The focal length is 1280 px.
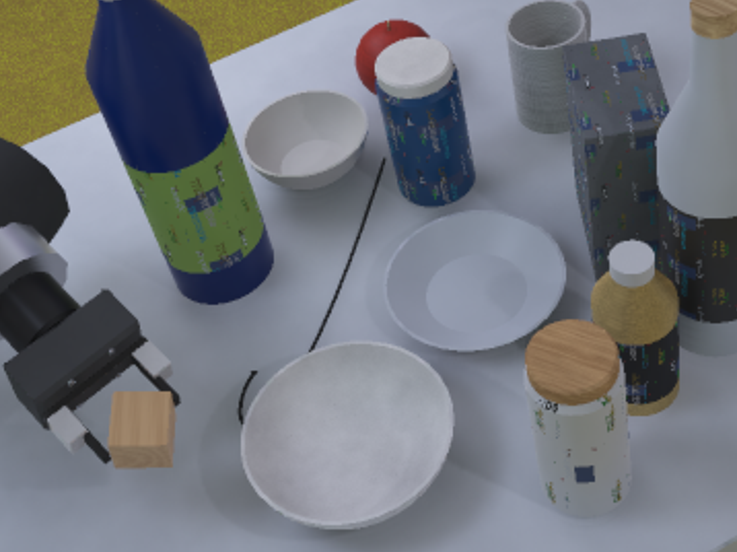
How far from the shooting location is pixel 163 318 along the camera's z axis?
42.43 inches

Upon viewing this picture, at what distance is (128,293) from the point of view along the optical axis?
1.104 m

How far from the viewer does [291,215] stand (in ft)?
3.709

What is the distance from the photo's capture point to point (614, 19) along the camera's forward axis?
122.8cm

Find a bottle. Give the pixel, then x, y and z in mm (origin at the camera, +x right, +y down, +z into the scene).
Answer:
(715,188), at (224, -56, 820)

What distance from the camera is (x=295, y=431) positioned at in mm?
965

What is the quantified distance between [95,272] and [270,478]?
29.9 cm

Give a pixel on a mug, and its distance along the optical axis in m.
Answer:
(544, 64), 1.078 m

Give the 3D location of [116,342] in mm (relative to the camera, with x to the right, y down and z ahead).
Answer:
(-175, 46, 899)

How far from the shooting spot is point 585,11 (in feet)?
3.719

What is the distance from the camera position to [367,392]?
97.4 centimetres

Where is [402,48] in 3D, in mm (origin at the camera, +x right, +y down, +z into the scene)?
(28, -185, 1031)

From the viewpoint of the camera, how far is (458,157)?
106.6cm

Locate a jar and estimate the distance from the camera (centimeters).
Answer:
(579, 417), 79.3 centimeters
